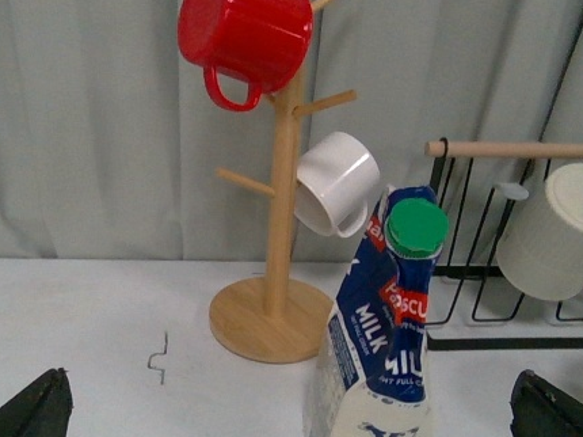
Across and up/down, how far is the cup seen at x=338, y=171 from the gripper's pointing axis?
8.4cm to the right, then 9.8cm down
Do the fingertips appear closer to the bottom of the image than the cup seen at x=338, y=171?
yes
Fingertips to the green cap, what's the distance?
20.4cm
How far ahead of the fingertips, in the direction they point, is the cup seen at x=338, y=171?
36.7cm
